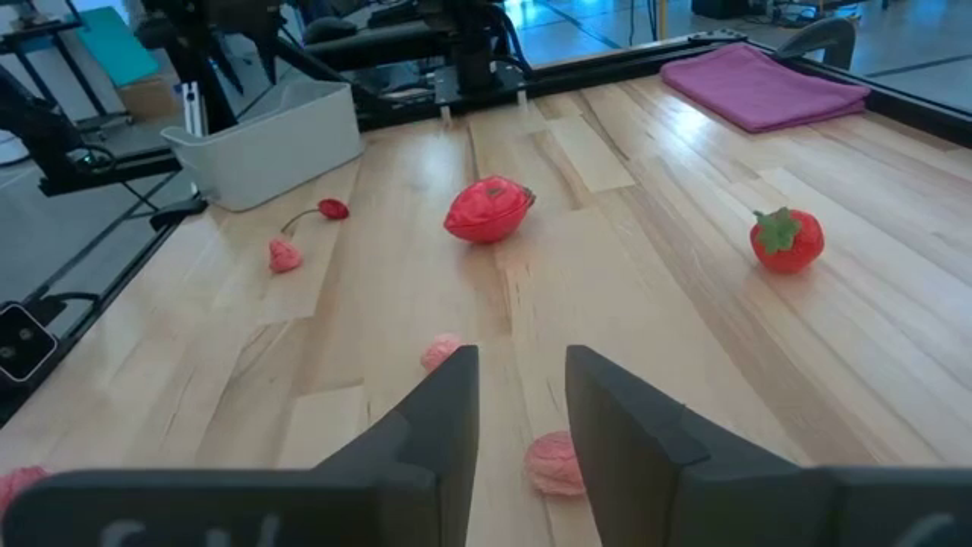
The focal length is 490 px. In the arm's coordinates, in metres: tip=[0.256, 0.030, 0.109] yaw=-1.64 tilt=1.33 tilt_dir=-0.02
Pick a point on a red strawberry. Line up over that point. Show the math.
Red strawberry: at (784, 234)
Where the gripper would land: below the picture
Gap right in the picture: about 0.151 m
Gap up in the picture: about 0.173 m
Picture right, in the arm's axes = (cos(yaw), sin(yaw)) = (cos(-1.64), sin(-1.64)) = (-0.069, -0.998)
Picture up, in the arm's axes = (-sin(yaw), cos(yaw)) = (0.998, -0.069)
Move = gap right * picture right + gap up * picture up = 0.151 * (-0.069, -0.998) + 0.173 * (0.998, -0.069) = (0.162, -0.163) m
New position = tip + move = (0.256, 0.030) + (0.162, -0.163) = (0.418, -0.133) m
Distance to move = sqrt(0.162^2 + (-0.163)^2) = 0.230 m
Lined up before the move (within 0.02 m)? 0.230 >= 0.02, so no
